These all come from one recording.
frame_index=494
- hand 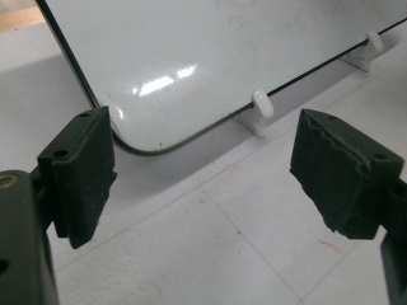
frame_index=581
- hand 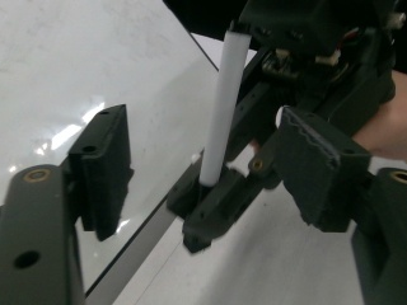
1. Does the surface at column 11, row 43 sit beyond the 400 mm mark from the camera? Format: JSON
{"value": false}
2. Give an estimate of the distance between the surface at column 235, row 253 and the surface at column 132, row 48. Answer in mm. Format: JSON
{"value_mm": 210}
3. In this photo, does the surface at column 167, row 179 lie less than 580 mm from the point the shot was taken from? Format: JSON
{"value": true}
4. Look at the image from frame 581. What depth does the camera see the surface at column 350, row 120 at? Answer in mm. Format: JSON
{"value_mm": 141}
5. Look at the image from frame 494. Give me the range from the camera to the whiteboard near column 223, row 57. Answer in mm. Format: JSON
{"value_mm": 203}
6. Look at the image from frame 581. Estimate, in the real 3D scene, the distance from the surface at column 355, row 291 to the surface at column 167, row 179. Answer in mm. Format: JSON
{"value_mm": 175}
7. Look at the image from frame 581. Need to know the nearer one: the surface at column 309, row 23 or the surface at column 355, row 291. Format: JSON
{"value": "surface at column 309, row 23"}
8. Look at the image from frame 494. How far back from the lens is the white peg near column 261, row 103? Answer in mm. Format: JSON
{"value_mm": 211}
